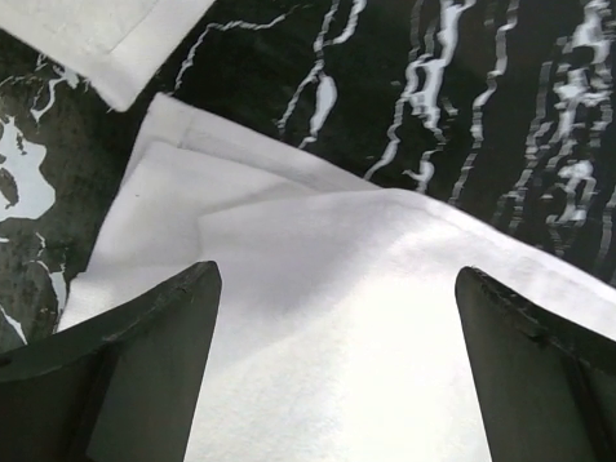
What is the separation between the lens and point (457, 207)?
0.28 meters

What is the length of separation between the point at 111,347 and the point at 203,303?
0.05 metres

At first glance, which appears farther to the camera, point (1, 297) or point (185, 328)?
point (1, 297)

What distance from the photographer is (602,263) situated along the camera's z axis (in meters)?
0.34

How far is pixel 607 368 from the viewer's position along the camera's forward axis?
7.2cm

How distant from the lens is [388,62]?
0.24 meters

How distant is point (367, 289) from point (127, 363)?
0.598 ft

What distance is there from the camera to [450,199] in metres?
0.28

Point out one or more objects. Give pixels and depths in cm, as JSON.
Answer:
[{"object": "layered towel", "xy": [342, 365], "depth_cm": 26.9}]

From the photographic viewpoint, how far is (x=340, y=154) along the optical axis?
0.24 meters

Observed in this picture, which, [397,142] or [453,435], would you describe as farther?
[453,435]

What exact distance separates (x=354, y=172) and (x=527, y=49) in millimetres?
123

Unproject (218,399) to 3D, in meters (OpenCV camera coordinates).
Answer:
(-0.042, 0.081, 0.247)

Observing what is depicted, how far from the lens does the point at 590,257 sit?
0.33 meters

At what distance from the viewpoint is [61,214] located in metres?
0.21

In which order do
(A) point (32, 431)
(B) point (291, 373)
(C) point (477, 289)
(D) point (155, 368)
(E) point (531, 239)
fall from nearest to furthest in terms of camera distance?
(A) point (32, 431), (D) point (155, 368), (C) point (477, 289), (B) point (291, 373), (E) point (531, 239)

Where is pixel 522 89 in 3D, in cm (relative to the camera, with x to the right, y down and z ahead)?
(12.1, -8.0, 27.3)

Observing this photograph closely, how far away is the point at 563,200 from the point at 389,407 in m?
0.17
